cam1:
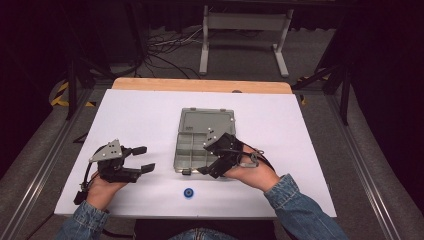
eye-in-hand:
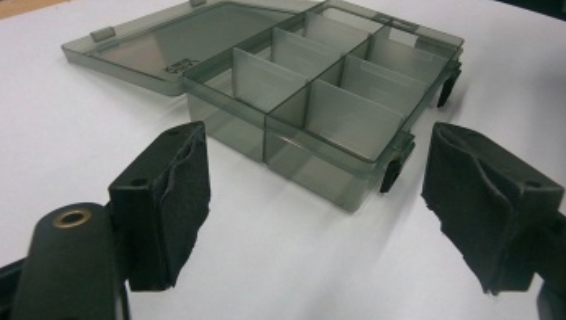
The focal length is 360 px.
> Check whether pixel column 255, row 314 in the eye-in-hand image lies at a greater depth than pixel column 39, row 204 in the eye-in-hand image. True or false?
False.
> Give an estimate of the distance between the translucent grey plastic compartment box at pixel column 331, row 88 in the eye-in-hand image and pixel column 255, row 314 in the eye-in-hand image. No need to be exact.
5in.
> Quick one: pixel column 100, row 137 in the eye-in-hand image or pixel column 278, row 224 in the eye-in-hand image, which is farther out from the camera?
Pixel column 100, row 137 in the eye-in-hand image.
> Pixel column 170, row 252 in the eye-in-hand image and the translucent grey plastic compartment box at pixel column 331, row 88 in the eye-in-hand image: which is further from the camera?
The translucent grey plastic compartment box at pixel column 331, row 88 in the eye-in-hand image.
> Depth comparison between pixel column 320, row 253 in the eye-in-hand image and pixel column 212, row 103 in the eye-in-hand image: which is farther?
Pixel column 212, row 103 in the eye-in-hand image.
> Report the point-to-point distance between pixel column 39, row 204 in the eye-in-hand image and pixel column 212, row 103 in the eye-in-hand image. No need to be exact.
4in.
